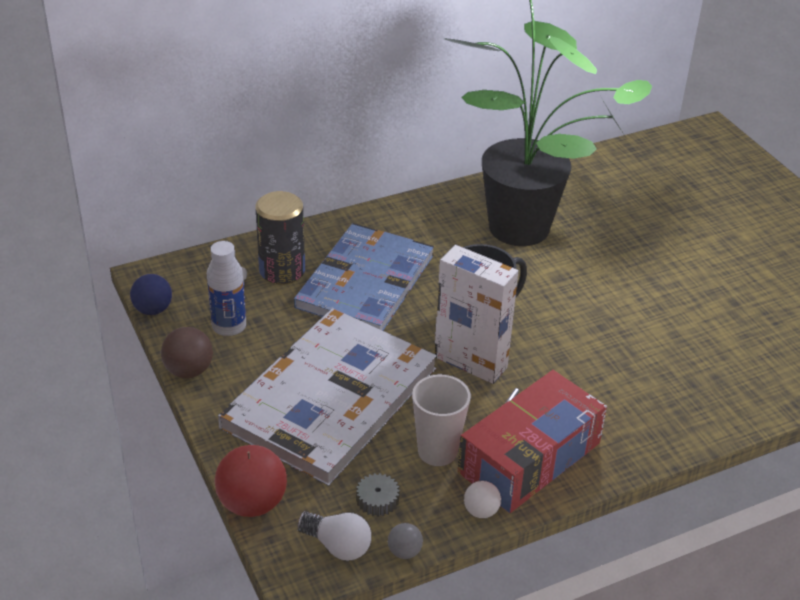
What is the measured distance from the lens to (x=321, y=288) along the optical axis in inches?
68.98

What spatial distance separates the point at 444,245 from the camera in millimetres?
1861

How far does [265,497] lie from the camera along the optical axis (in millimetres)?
1421

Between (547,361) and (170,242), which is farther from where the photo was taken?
(170,242)

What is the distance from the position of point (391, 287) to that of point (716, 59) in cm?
268.6

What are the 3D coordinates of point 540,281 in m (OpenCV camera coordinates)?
(0.203, -0.027, 1.803)

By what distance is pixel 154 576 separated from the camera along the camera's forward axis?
2.444 metres

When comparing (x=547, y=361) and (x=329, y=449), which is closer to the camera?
(x=329, y=449)

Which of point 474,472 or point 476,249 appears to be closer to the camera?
point 474,472

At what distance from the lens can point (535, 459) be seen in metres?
1.452

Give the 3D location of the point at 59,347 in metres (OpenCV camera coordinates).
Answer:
(-0.813, 0.113, 2.984)

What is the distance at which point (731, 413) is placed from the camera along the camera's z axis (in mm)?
1611

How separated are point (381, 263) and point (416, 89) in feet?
1.137

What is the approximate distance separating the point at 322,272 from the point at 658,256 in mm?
500

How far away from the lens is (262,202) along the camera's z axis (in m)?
1.726

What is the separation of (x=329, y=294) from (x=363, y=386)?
19.4cm

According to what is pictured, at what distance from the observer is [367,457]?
1.538 metres
